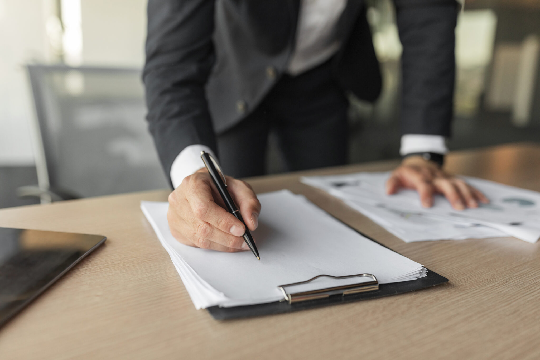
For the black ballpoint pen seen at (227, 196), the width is 0.9 centimetres.
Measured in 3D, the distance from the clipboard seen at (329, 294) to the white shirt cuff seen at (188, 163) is 27.6 centimetres.
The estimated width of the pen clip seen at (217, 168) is 0.6 centimetres.
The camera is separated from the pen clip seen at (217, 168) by 53.9 centimetres.
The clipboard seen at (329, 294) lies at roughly 41.3 centimetres from the camera.
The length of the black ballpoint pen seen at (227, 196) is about 13.0 centimetres.
